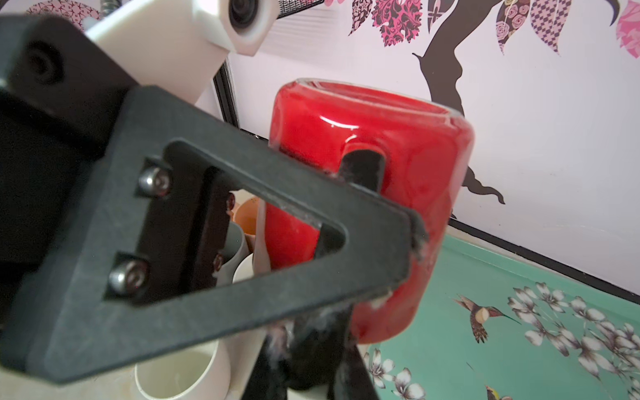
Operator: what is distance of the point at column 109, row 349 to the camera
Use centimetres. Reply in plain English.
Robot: Looking through the camera, the point at column 109, row 349 is about 5.5 cm away.
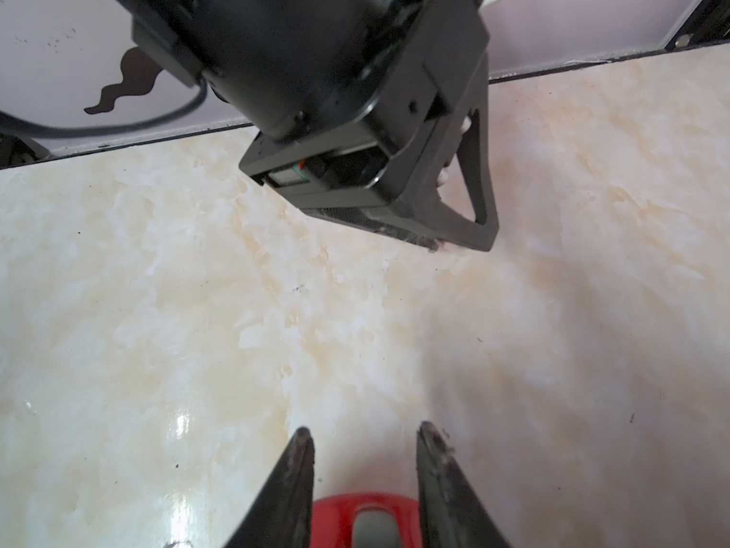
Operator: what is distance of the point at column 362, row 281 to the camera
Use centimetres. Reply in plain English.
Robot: Looking through the camera, the point at column 362, row 281 is about 21.7 cm away.
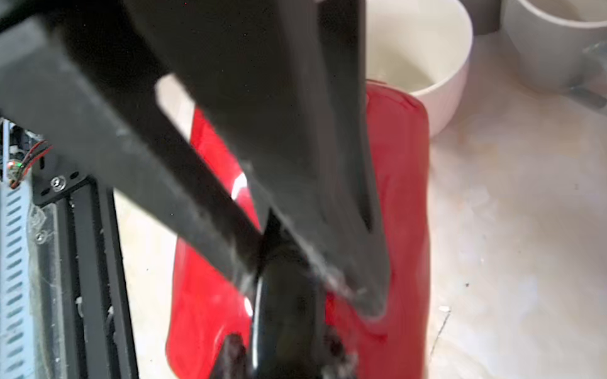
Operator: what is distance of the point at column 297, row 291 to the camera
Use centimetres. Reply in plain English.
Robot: Looking through the camera, the point at column 297, row 291 is about 8.1 cm away.
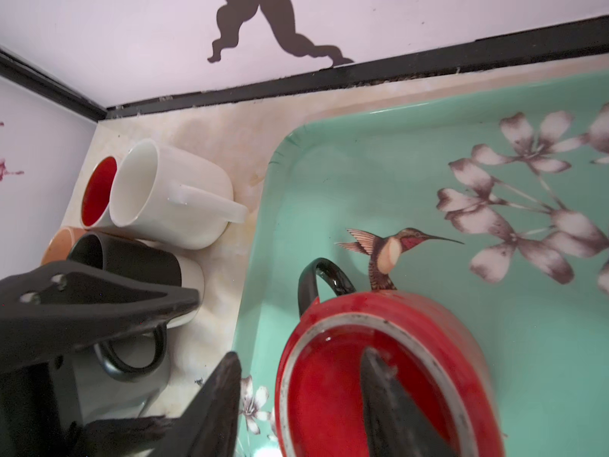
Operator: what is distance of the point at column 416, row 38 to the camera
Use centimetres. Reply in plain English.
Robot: Looking through the camera, the point at column 416, row 38 is about 21.8 cm away.
